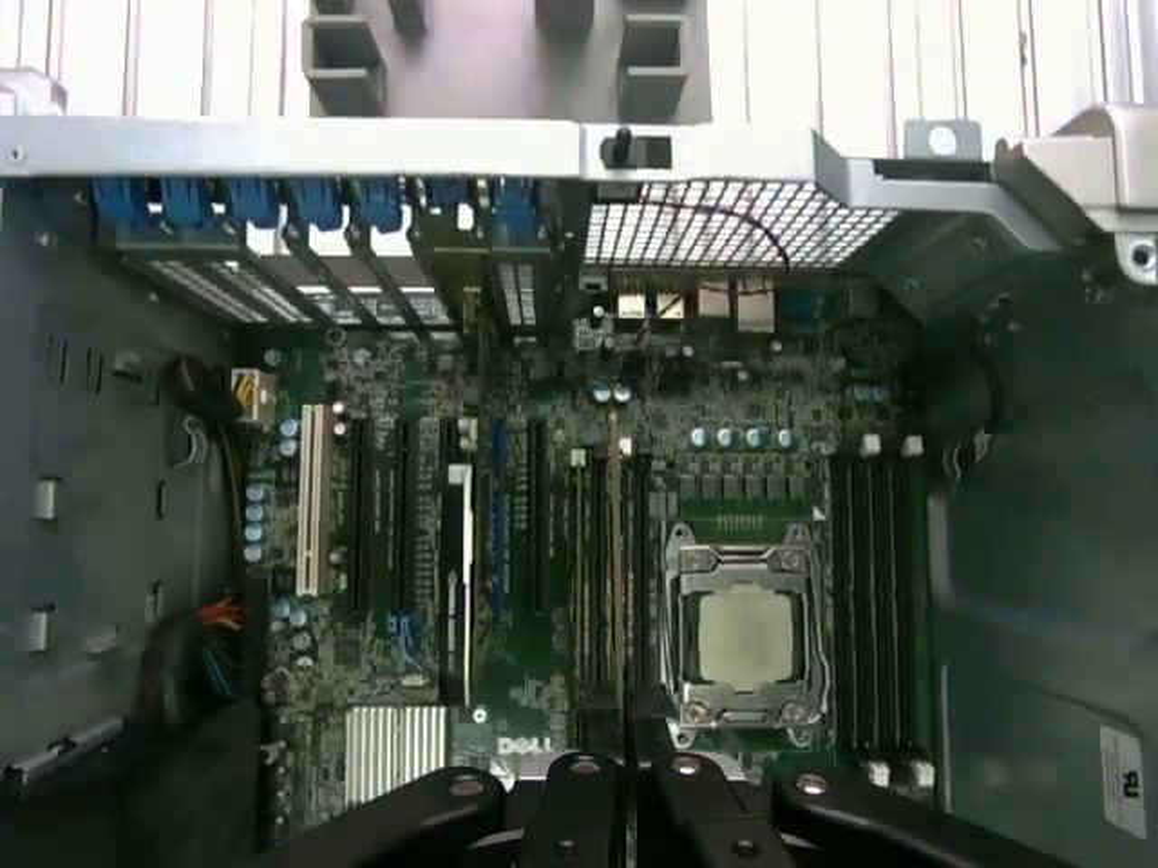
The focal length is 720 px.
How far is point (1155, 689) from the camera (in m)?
0.212
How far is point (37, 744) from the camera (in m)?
0.207
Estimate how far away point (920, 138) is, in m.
0.217
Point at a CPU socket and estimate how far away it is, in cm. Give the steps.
Pixel: (746, 664)
Edge pixels: (746, 547), (746, 726)
Apparent span = 726 - 547 = 179 px
Physical span ≈ 8.2 cm
Distance = focal length · physical span / apparent span = 720 · 8.2 / 179 = 33.0 cm
